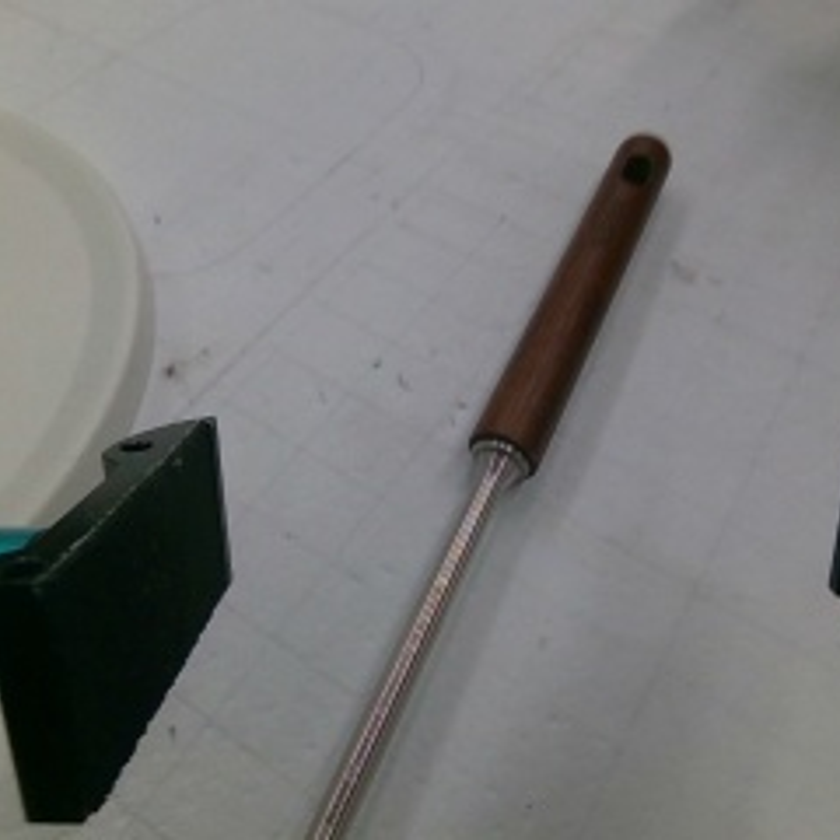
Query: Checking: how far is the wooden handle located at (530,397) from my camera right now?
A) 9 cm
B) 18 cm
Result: B
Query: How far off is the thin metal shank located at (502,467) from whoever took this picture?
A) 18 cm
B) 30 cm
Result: A
